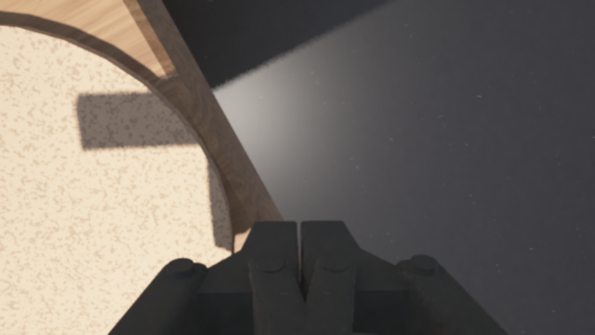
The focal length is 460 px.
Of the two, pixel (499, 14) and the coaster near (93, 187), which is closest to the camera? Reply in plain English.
The closer one is the coaster near (93, 187).
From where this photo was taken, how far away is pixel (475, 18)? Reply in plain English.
Somewhere near 0.965 meters.
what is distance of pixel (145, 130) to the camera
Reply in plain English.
Somewhere near 0.097 meters.
